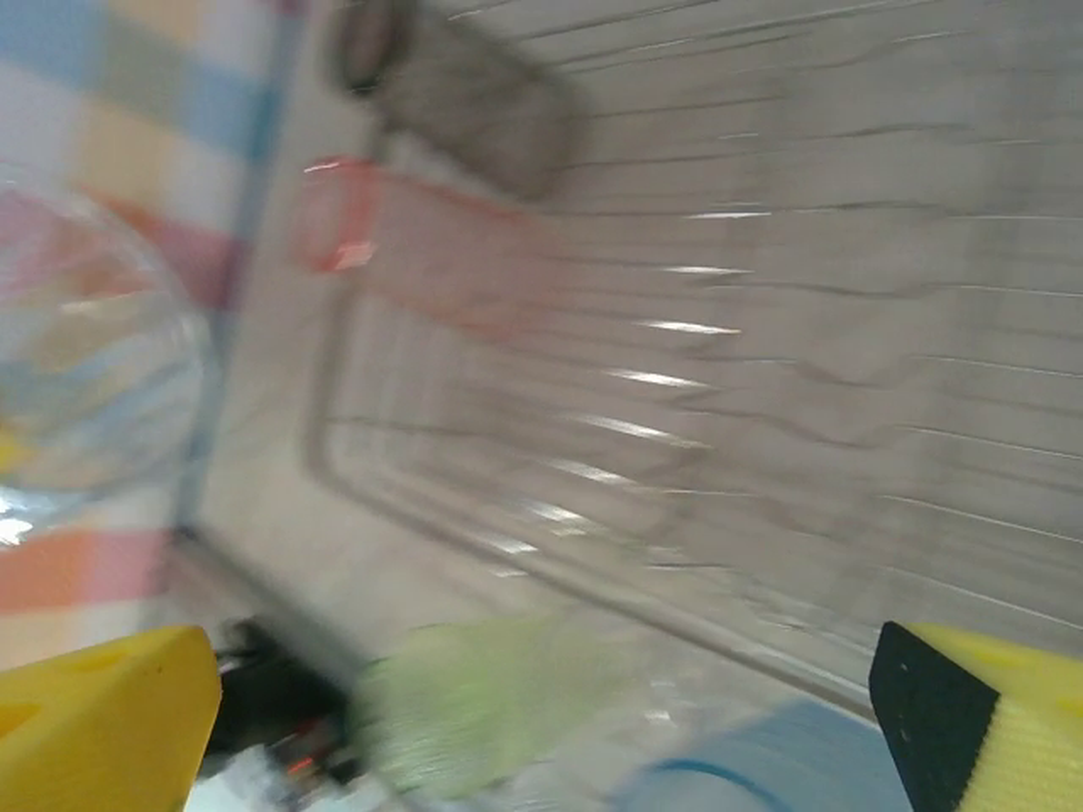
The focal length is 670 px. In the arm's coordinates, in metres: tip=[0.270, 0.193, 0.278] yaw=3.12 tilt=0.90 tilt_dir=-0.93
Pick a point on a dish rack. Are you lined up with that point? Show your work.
Dish rack: at (780, 430)
Where the gripper would land if lowered straight down: (909, 575)
Gap right in the picture ≈ -0.052 m
Gap up in the picture ≈ 0.072 m
Picture right, in the arm's axes = (cos(yaw), sin(yaw)) = (cos(3.12), sin(3.12)) = (-1.000, 0.022)
Picture up, in the arm's axes = (-sin(yaw), cos(yaw)) = (-0.022, -1.000)
Move = gap right * picture right + gap up * picture up = -0.052 * (-1.000, 0.022) + 0.072 * (-0.022, -1.000) = (0.050, -0.073) m
Target = tip + move = (0.270, 0.193) + (0.050, -0.073) = (0.320, 0.120) m
Distance to move = sqrt(0.050^2 + (-0.073)^2) = 0.088 m
Lined up (within 0.02 m)? 0.088 >= 0.02, so no
